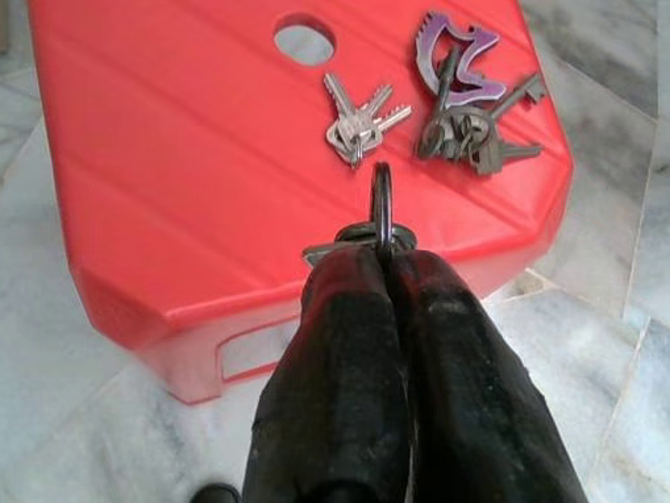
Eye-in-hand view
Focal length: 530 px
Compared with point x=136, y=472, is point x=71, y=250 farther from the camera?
No
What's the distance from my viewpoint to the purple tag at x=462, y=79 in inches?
10.8
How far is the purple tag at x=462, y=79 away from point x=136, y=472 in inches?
22.2
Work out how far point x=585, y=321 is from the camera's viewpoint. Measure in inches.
28.9
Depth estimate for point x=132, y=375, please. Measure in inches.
25.0
